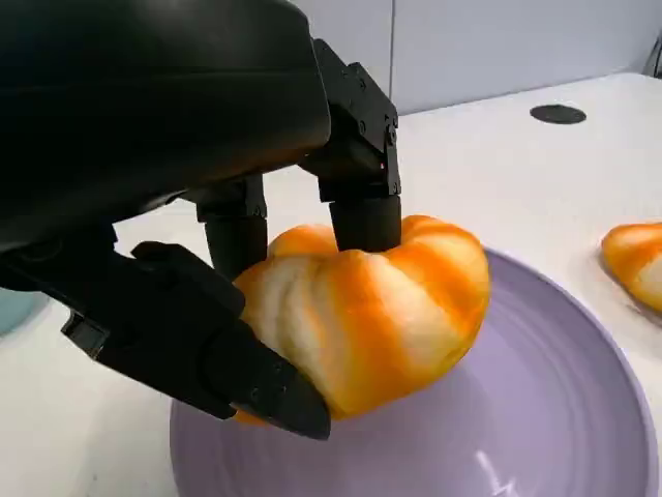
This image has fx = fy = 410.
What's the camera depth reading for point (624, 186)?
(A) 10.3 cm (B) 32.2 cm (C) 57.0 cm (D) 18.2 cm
(B) 32.2 cm

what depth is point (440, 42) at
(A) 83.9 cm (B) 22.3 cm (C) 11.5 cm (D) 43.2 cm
(D) 43.2 cm

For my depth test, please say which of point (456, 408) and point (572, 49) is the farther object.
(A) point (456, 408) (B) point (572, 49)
(B) point (572, 49)

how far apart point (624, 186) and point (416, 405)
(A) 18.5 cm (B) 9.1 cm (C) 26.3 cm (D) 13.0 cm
(C) 26.3 cm

